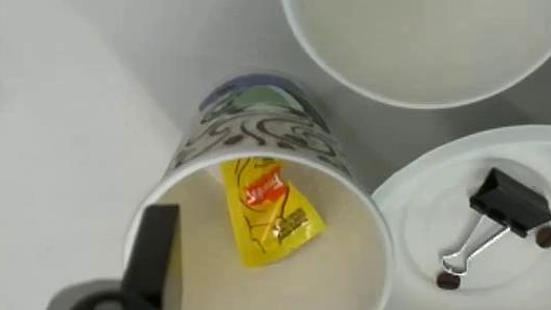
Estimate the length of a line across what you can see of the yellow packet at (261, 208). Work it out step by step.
Actual size ≈ 3.1 cm
Edges: (231, 219), (302, 195)
Apparent size = √((302 - 231)² + (219 - 195)²) = 75 px
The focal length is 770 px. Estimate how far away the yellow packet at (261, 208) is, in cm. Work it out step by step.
Distance from the camera = focal length × actual size / apparent size = 770 × 3.1 / 75 = 31.8 cm
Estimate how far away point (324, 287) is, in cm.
28.0
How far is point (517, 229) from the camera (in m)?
0.356
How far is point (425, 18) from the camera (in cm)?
27.5
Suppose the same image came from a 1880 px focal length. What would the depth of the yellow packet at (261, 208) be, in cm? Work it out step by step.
Distance from the camera = focal length × actual size / apparent size = 1880 × 3.1 / 75 = 77.7 cm
